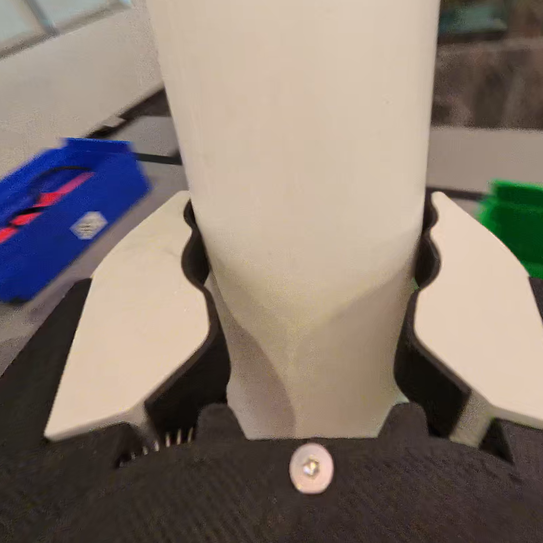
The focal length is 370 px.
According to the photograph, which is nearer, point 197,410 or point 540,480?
point 540,480

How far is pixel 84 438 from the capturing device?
0.067 meters

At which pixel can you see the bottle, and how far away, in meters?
(286,37), 0.059 meters

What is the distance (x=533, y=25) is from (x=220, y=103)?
328.1cm

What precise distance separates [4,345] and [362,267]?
2.024 ft

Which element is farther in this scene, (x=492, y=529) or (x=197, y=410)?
(x=197, y=410)

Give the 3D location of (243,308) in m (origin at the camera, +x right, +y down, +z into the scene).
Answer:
(-0.007, 0.009, 0.107)

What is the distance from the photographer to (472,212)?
443mm

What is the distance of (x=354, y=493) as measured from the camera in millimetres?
52

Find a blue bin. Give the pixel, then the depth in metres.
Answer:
[47,213], 0.584 metres

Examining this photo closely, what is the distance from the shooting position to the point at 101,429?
6.8cm

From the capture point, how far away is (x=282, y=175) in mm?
76

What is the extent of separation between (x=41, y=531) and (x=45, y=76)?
345.6 centimetres

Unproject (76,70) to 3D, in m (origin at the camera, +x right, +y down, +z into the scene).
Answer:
(-1.506, -1.596, 2.867)

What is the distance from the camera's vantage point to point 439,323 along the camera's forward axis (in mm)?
75

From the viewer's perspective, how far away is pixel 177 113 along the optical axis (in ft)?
0.268

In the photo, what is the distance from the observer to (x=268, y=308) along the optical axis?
0.101m

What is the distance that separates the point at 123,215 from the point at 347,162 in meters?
0.688

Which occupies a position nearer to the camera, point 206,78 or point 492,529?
point 492,529
